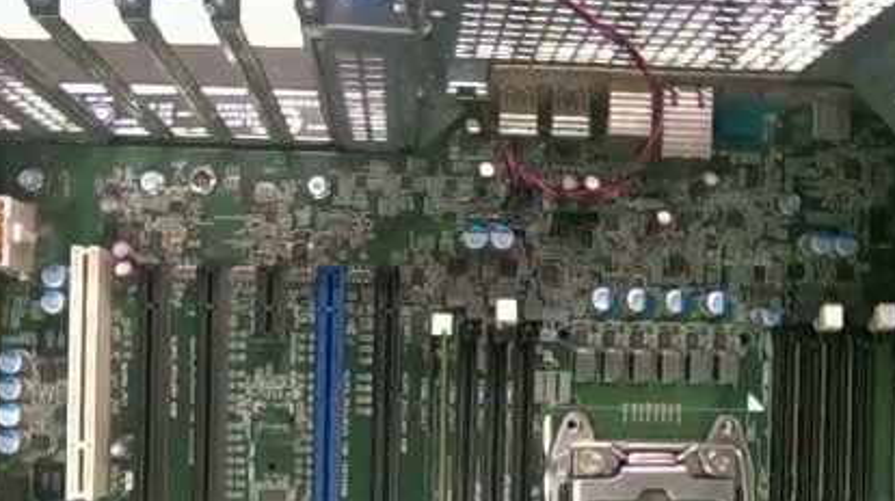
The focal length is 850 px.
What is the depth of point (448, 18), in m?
0.236
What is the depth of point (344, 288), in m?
0.302
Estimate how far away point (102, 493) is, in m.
0.294
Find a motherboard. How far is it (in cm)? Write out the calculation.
Location: (355, 422)
Endpoints: (35, 495), (886, 464)
Apparent size = √((886 − 35)² + (495 − 464)²) = 852 px
Real size ≈ 30.6 cm
Depth = focal length × real size / apparent size = 850 × 30.6 / 852 = 30.5 cm
